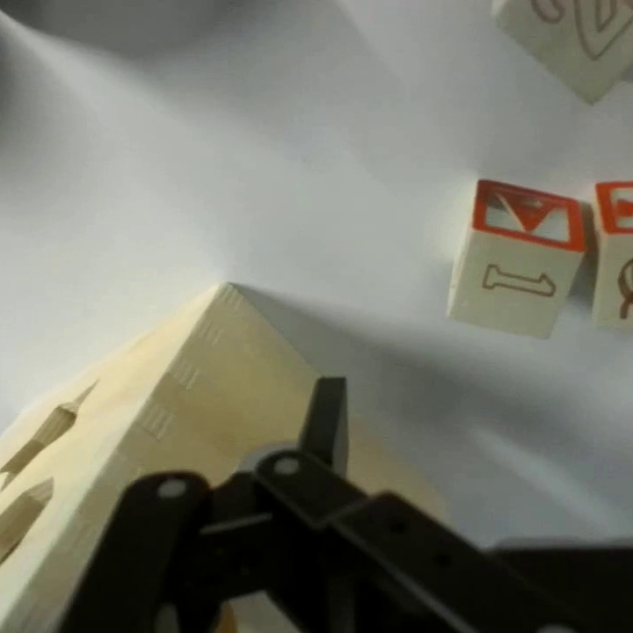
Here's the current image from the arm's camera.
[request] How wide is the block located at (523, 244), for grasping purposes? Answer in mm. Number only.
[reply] 30
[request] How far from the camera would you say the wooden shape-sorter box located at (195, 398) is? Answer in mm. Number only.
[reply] 189
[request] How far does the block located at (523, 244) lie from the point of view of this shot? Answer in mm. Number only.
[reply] 163
